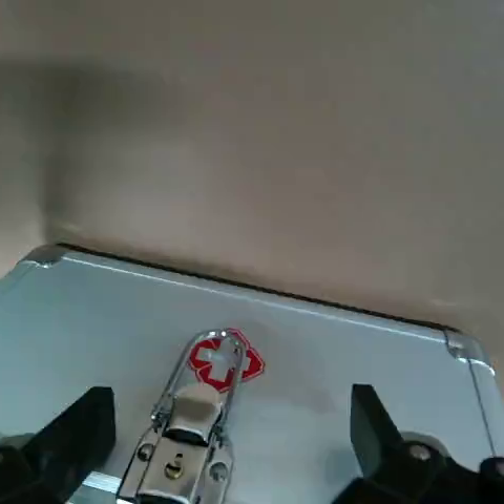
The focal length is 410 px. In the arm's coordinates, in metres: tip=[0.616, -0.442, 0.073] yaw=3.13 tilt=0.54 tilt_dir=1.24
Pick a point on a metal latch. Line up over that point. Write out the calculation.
Metal latch: pixel (186, 437)
Spot straight below the gripper: (234, 389)
Gap right in the picture: about -0.011 m
Gap up in the picture: about 0.004 m
Picture right, in the arm's axes = (cos(yaw), sin(yaw)) = (cos(3.13), sin(3.13)) = (-1.000, 0.012)
Picture up, in the arm's axes = (-sin(yaw), cos(yaw)) = (-0.012, -1.000)
Move = gap right * picture right + gap up * picture up = -0.011 * (-1.000, 0.012) + 0.004 * (-0.012, -1.000) = (0.011, -0.004) m
New position = tip + move = (0.616, -0.442) + (0.011, -0.004) = (0.627, -0.446) m
Length of the move = sqrt(0.011^2 + (-0.004)^2) = 0.012 m
Lined up already (within 0.02 m)? 0.012 < 0.02, so yes
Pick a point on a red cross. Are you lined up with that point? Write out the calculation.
Red cross: pixel (224, 358)
Spot straight below the gripper: (234, 389)
Gap right in the picture: about -0.008 m
Gap up in the picture: about -0.002 m
Picture right, in the arm's axes = (cos(yaw), sin(yaw)) = (cos(3.13), sin(3.13)) = (-1.000, 0.012)
Picture up, in the arm's axes = (-sin(yaw), cos(yaw)) = (-0.012, -1.000)
Move = gap right * picture right + gap up * picture up = -0.008 * (-1.000, 0.012) + (-0.002) * (-0.012, -1.000) = (0.008, 0.002) m
New position = tip + move = (0.616, -0.442) + (0.008, 0.002) = (0.624, -0.440) m
Length of the move = sqrt(0.008^2 + 0.002^2) = 0.008 m
Lined up (within 0.02 m)? 0.008 < 0.02, so yes
